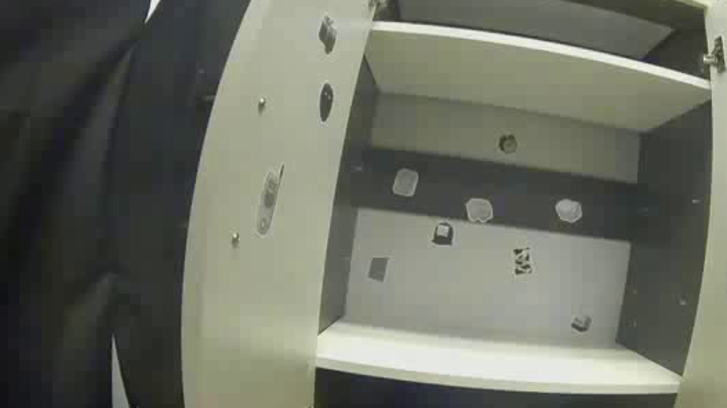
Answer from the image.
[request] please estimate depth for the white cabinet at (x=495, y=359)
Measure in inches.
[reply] 20.6
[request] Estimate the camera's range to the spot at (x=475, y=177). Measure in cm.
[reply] 75.4
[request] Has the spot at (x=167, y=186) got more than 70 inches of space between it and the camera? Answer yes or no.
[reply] No
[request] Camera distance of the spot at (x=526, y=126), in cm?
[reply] 75.1
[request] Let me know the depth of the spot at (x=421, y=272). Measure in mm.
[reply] 748
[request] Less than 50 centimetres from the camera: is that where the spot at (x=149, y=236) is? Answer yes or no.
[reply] No
